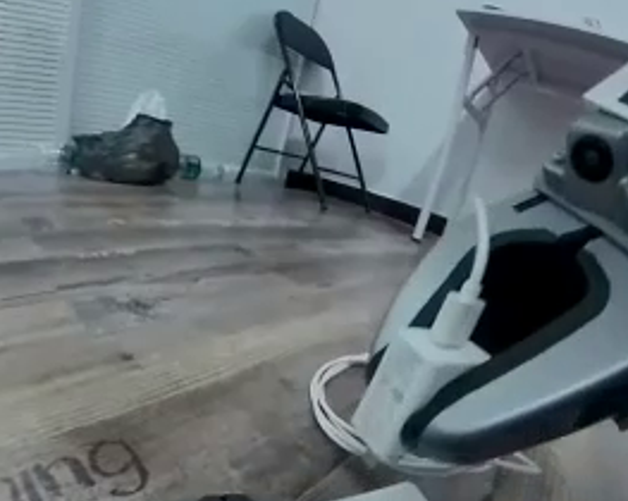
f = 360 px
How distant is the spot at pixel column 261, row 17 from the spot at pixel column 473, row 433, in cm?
174.9
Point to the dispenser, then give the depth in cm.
No dispenser visible
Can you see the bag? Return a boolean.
True
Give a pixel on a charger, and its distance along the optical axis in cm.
column 457, row 335, 11.5 cm
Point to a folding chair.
column 342, row 115
